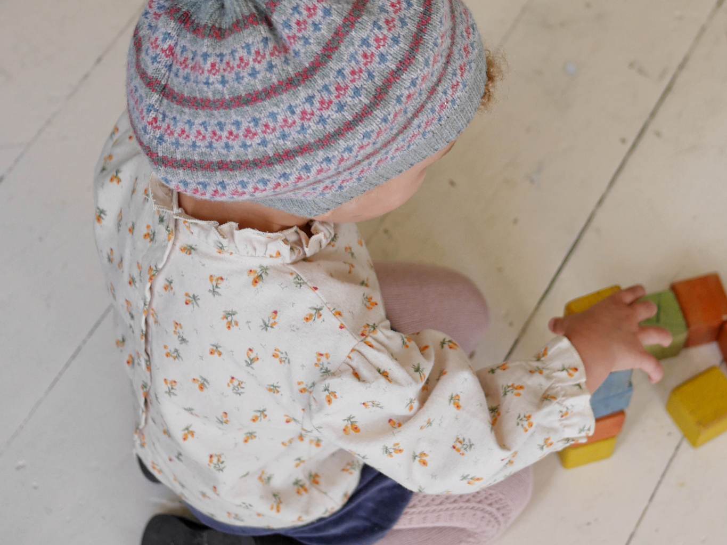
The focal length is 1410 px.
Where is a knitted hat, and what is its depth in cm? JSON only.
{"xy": [298, 56], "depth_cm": 68.4}
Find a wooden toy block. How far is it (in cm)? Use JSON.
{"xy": [705, 406], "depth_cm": 95.7}
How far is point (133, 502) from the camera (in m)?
0.986
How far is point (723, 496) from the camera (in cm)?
95.8
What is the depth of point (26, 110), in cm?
110.7
